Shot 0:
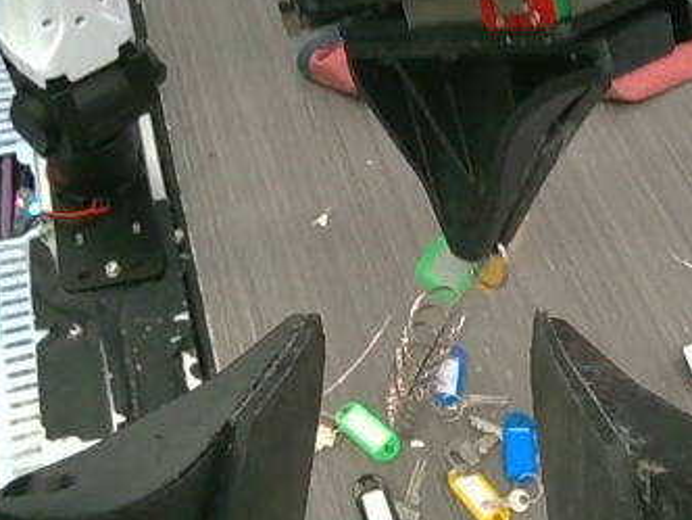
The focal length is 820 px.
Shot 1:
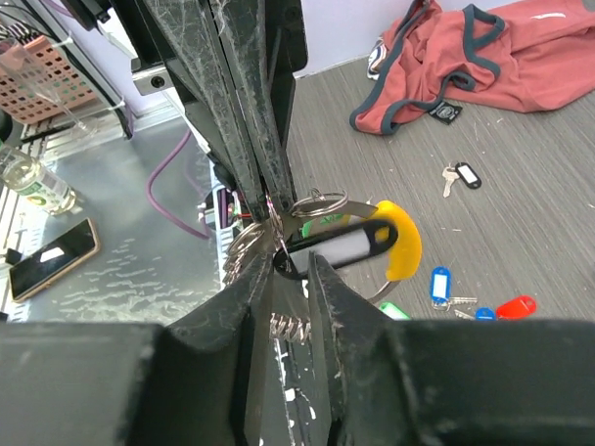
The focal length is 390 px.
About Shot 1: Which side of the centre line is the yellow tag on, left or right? Right
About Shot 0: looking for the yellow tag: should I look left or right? Right
